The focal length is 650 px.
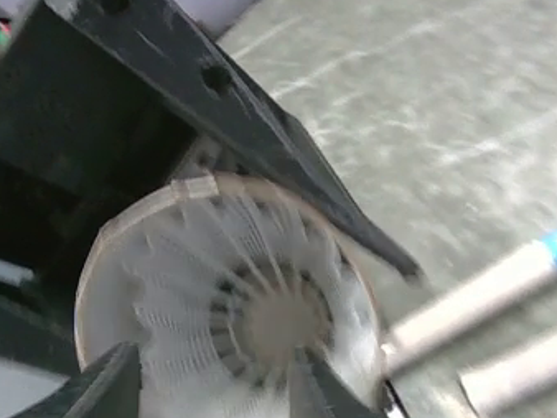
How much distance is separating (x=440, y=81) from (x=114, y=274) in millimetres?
447

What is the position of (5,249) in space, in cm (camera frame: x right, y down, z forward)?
(-8.6, 1.3, 19.8)

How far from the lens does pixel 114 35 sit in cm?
15.9

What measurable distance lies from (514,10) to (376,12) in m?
0.127

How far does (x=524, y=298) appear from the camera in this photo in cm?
43.6

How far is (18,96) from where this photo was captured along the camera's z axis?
16.7cm

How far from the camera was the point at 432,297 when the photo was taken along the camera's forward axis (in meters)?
0.473

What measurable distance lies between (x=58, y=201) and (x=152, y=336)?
0.072m

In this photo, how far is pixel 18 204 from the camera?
0.195 m

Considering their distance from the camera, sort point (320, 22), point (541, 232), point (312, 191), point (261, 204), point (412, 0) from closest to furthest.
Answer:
point (261, 204) < point (312, 191) < point (541, 232) < point (412, 0) < point (320, 22)

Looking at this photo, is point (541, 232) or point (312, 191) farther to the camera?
point (541, 232)

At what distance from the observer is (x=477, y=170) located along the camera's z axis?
0.494 m

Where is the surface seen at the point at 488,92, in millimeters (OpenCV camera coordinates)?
(159, -87, 514)

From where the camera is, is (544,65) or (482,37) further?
(482,37)

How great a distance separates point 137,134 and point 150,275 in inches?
2.54

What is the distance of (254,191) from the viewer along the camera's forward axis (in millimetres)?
142

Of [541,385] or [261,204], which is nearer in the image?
[261,204]

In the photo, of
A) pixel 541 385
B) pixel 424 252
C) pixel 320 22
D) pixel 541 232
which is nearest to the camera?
pixel 541 385

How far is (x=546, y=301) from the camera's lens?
0.428m

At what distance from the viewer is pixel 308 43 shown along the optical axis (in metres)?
0.647

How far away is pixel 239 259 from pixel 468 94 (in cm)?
41.2

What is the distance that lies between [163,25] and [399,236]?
371 mm

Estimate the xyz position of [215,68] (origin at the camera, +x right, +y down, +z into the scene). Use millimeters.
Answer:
(-17, -37, 175)
